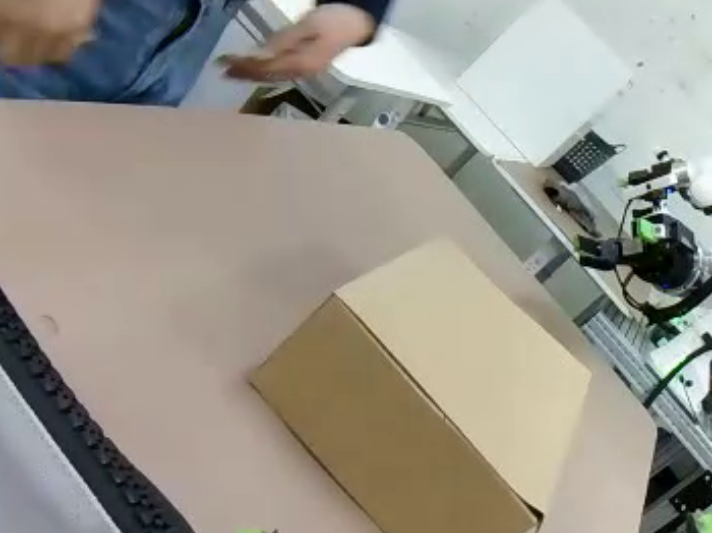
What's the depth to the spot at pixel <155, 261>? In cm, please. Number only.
47.7

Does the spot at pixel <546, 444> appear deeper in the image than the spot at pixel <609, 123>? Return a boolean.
False

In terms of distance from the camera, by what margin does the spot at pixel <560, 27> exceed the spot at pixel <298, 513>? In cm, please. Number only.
167.8

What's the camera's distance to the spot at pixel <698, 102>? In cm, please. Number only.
293.9

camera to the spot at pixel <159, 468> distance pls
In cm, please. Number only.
35.8

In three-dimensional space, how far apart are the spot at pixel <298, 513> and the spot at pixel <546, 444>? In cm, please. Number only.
17.5

